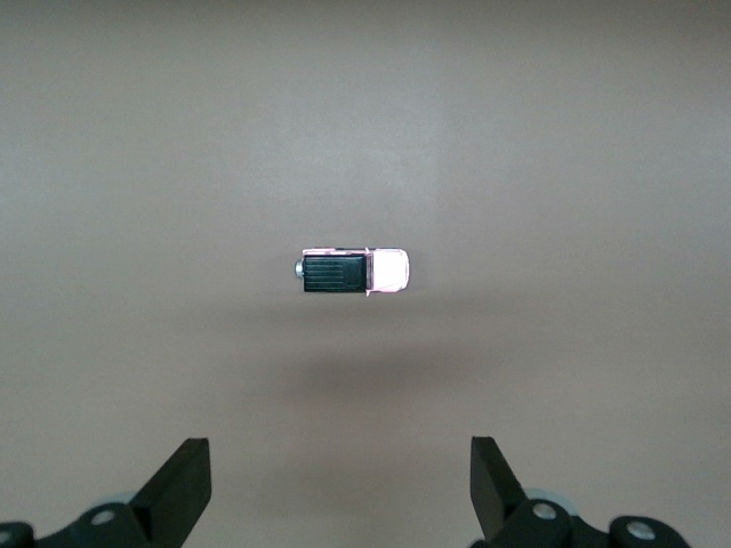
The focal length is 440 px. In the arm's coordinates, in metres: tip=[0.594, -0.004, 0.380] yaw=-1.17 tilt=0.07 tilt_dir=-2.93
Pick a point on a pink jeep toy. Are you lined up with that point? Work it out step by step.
Pink jeep toy: at (353, 271)
Going straight down, the gripper lands at: (364, 285)
Gap right in the image ≈ -0.012 m
Gap up in the image ≈ 0.017 m
Image right, in the arm's axes = (cos(yaw), sin(yaw)) = (cos(-1.17), sin(-1.17)) = (0.390, -0.921)
Image up, in the arm's axes = (-sin(yaw), cos(yaw)) = (0.921, 0.390)
Move = gap right · image right + gap up · image up = -0.012 · (0.390, -0.921) + 0.017 · (0.921, 0.390) = (0.011, 0.018) m
New position = tip + move = (0.594, -0.004) + (0.011, 0.018) = (0.605, 0.014) m
Length of the move = √(0.011² + 0.018²) = 0.021 m
Lined up (within 0.02 m)? 0.021 ≥ 0.02, so no
